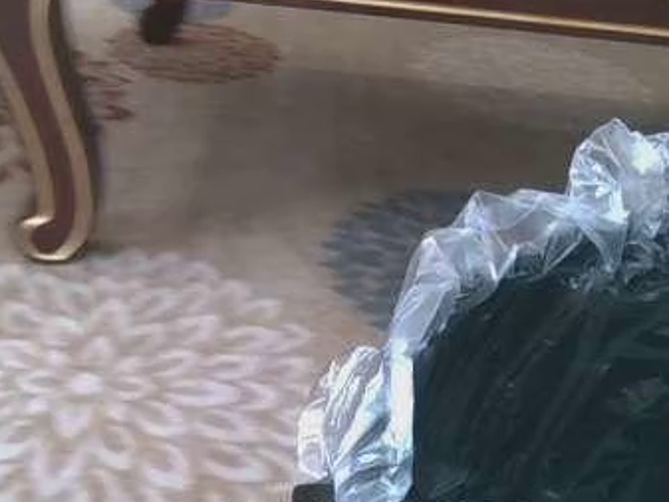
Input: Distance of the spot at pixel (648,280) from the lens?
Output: Approx. 24.2 centimeters.
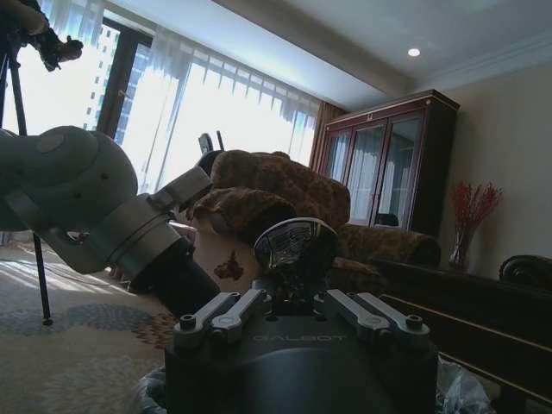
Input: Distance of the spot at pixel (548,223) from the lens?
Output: Approx. 243.4 centimeters.
